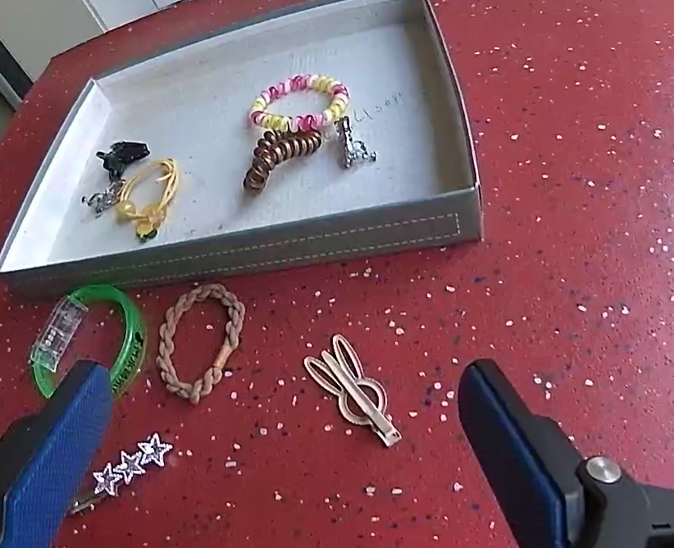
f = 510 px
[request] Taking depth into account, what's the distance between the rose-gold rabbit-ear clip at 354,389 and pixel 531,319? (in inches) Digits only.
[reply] 3.1
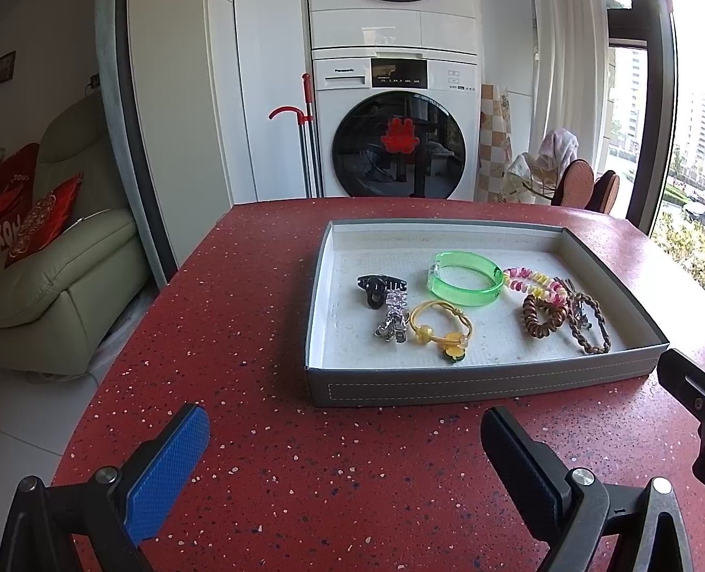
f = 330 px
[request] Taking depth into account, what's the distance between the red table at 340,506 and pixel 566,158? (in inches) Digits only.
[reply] 43.2
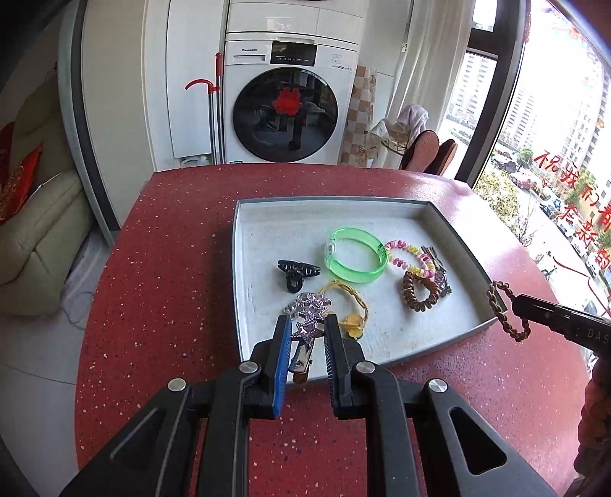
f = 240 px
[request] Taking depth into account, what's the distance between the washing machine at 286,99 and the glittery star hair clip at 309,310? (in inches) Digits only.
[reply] 41.4
